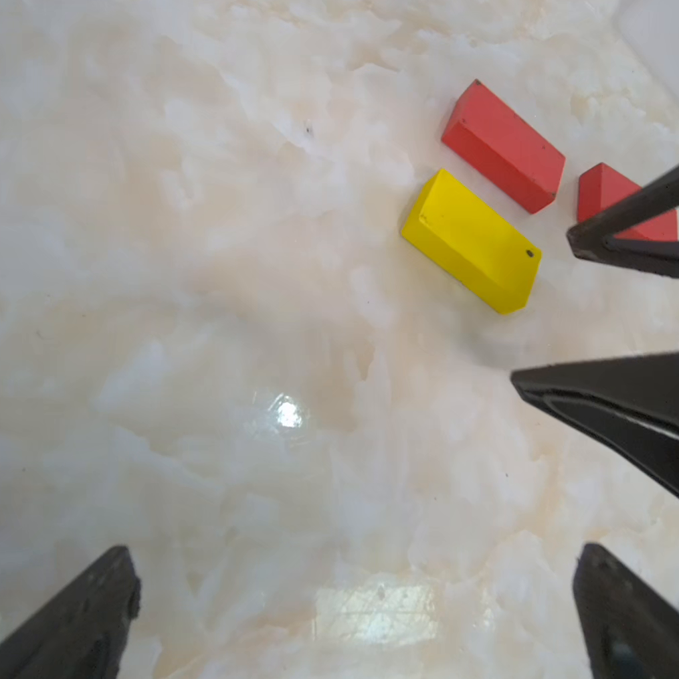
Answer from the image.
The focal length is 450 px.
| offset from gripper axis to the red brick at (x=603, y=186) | right: 127 millimetres and up: 39 millimetres |
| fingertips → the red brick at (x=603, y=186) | 218 millimetres |
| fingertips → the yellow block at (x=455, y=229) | 130 millimetres |
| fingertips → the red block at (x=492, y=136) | 182 millimetres |
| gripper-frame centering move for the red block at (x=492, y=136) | right: 62 millimetres and up: 64 millimetres |
